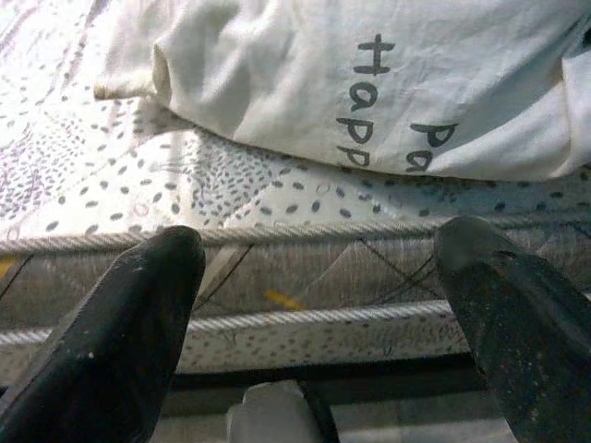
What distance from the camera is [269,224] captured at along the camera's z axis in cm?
23.8

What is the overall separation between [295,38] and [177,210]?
0.13 meters

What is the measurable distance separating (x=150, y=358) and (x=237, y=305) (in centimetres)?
18.7

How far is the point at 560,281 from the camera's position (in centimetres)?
6.6

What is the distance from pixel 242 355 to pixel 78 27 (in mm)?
364

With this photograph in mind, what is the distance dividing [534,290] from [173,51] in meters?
0.23

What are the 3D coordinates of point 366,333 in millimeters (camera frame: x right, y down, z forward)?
(55, 92, 308)

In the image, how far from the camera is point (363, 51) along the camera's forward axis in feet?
0.59

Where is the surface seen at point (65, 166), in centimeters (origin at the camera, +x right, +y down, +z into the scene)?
(-16.8, -3.9, 27.0)

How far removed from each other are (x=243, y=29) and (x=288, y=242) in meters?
0.12

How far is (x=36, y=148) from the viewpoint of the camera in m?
0.28

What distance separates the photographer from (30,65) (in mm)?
344

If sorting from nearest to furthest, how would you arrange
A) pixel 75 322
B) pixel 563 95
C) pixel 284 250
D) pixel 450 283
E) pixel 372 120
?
pixel 75 322
pixel 450 283
pixel 563 95
pixel 372 120
pixel 284 250

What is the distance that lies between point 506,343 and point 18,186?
0.30m

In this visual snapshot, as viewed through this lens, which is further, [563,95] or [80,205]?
[80,205]

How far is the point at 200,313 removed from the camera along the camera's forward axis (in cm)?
25.6

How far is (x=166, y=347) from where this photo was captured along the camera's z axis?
3.00 inches

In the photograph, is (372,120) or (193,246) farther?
(372,120)

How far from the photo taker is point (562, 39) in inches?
6.17

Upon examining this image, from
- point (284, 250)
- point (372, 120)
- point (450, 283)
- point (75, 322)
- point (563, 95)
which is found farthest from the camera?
point (284, 250)

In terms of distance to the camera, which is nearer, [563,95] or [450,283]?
[450,283]

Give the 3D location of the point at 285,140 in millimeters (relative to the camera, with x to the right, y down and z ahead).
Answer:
(-8, -50, 238)

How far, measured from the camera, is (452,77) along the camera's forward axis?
0.545 feet
